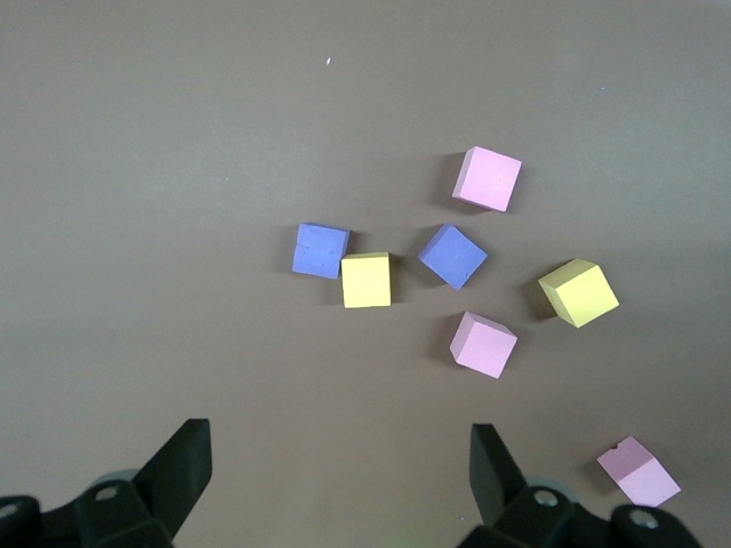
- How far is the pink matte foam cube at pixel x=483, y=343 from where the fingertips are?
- approx 42.9 cm
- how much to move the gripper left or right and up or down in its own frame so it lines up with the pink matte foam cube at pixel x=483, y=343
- right by 15.6 cm, down by 5.4 cm
